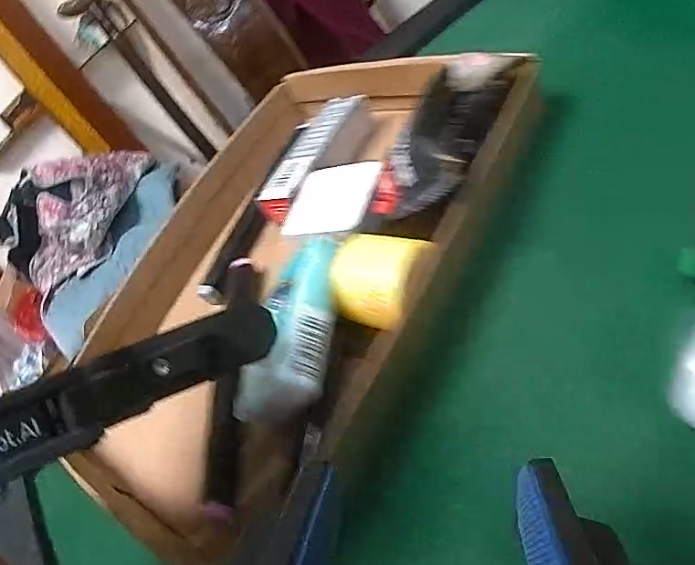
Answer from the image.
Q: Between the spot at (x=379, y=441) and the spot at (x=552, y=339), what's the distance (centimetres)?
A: 8.0 centimetres
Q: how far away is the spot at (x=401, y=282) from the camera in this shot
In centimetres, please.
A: 21.5 centimetres
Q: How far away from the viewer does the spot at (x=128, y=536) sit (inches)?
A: 10.3 inches
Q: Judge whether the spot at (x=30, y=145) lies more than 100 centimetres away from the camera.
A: yes
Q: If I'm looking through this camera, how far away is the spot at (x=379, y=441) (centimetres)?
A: 21.8 centimetres
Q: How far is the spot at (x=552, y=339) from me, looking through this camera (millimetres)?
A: 207 millimetres
